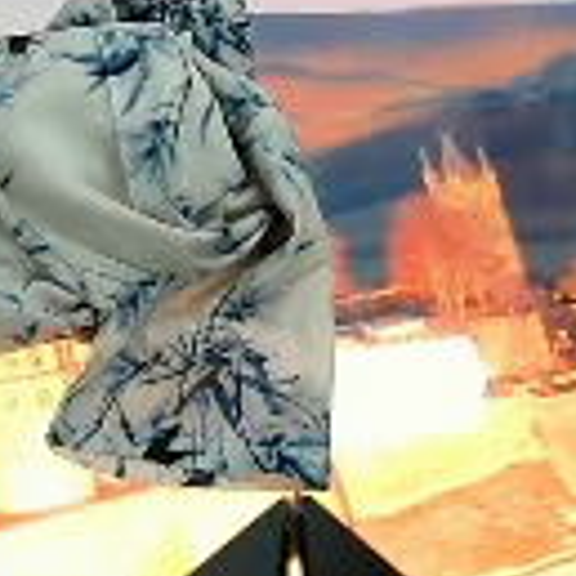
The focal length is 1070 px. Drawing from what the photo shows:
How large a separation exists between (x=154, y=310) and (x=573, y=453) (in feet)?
0.845

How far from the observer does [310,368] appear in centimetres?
61.6

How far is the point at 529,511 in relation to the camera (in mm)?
602

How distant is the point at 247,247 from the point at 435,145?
6.31 inches

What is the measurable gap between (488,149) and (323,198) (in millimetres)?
124

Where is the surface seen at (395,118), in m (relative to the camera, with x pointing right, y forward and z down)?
(0.070, 0.716, -0.111)

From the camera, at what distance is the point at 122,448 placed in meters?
0.567

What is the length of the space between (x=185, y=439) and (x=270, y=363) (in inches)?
2.67

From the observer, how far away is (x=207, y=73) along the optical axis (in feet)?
2.043

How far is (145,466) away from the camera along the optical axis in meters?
0.567

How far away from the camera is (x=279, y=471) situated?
1.870 feet

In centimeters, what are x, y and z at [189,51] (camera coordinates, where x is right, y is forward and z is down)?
(-5.5, 61.7, -13.3)

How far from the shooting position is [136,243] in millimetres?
592

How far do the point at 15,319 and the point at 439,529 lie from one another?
0.845 feet

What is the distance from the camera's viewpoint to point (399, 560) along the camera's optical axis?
1.875ft

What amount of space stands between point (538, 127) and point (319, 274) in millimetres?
203

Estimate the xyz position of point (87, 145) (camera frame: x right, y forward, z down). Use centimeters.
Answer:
(-10.9, 58.6, -7.7)

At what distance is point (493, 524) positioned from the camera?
593 mm
